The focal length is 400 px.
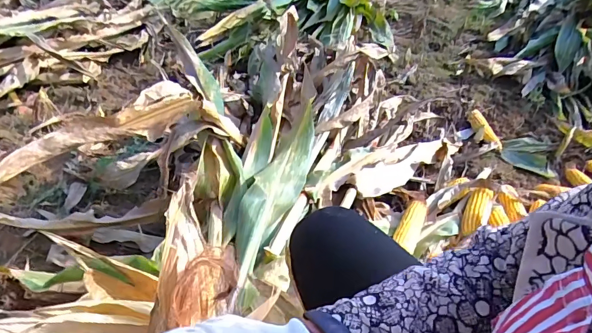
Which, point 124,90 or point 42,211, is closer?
point 42,211

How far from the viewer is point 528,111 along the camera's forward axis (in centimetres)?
156.8

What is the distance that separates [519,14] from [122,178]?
7.876 ft

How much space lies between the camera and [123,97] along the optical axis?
155.4 cm

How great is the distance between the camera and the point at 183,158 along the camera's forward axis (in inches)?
44.42

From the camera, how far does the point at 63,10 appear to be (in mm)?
1548

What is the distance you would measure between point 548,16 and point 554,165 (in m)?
1.32

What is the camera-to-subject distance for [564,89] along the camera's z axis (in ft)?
5.32

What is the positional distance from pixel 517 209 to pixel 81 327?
1052mm

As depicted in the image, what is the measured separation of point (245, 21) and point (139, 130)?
1265mm

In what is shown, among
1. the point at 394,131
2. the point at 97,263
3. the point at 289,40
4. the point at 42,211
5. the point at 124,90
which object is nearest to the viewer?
the point at 97,263

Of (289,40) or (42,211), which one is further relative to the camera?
(289,40)

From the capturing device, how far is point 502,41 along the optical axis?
2.17 metres

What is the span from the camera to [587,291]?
0.18 m

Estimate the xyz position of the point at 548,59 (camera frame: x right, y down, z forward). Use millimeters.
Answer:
(1189, -504, 1919)

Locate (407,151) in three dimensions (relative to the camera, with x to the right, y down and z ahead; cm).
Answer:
(32.3, -4.1, 116.1)

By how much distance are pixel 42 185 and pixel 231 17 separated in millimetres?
1127

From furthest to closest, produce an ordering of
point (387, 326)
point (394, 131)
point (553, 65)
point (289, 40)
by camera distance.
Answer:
1. point (553, 65)
2. point (289, 40)
3. point (394, 131)
4. point (387, 326)

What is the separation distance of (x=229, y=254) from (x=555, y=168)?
1.18 metres

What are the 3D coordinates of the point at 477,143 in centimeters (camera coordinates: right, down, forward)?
(64.5, -8.1, 143.0)

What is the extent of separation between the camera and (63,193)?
99.8 centimetres

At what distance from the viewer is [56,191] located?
38.99 inches

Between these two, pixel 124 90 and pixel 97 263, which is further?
pixel 124 90
